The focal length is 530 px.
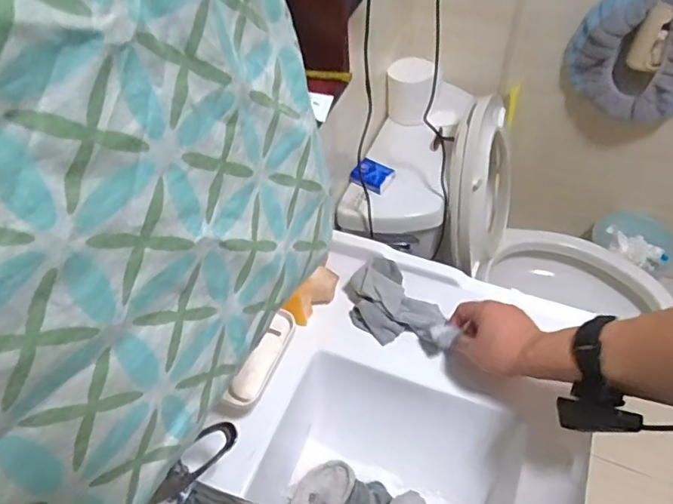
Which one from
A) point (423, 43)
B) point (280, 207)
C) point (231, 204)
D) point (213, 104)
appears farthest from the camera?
point (423, 43)

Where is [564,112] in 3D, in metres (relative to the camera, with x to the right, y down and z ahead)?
(0.615, -0.375, 1.417)

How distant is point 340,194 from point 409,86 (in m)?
0.27

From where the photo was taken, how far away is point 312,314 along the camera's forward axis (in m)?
0.75

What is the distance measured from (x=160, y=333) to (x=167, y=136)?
87 mm

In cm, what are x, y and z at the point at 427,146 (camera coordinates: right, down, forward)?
(19.2, -22.3, 111.4)

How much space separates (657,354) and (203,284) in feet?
1.30

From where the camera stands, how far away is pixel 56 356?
18.4 centimetres

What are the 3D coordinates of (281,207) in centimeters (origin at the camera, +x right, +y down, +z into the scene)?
(-3.1, -2.5, 29.3)

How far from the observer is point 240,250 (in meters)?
0.26

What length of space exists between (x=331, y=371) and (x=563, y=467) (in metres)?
0.33

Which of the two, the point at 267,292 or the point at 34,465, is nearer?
the point at 34,465

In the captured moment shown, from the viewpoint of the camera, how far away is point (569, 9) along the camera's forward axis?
4.225 ft

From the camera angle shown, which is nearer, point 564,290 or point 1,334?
point 1,334

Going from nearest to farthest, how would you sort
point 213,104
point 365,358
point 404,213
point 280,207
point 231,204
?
1. point 213,104
2. point 231,204
3. point 280,207
4. point 365,358
5. point 404,213

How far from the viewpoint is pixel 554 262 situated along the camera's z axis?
4.676ft

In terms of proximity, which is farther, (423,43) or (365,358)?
(423,43)

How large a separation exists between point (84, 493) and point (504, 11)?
4.503 feet

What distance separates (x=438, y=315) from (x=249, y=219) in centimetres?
50.8

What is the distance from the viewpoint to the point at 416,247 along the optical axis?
3.500 feet

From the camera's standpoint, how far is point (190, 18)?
0.638 feet

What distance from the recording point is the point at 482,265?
1.16 meters

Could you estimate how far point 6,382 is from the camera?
6.63 inches
